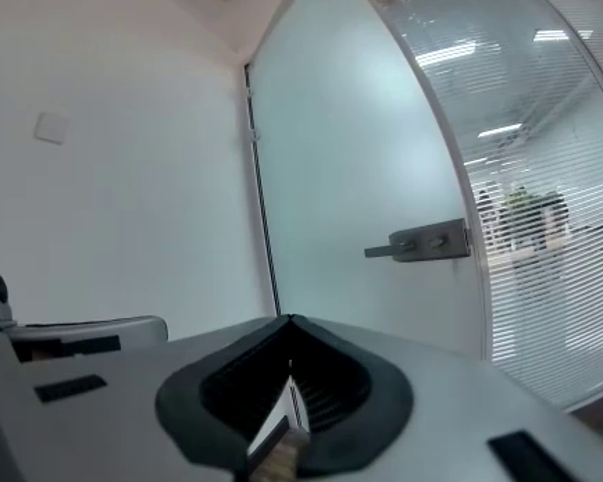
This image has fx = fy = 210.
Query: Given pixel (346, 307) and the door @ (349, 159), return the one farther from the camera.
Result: Pixel (346, 307).
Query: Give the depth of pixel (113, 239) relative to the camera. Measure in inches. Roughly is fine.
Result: 19 in.
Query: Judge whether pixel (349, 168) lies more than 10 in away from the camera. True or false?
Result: True.
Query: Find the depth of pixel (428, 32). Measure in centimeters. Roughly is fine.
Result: 40 cm.
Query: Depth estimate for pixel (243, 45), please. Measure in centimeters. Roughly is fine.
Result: 108 cm.
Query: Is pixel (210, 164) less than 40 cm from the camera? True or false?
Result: False.
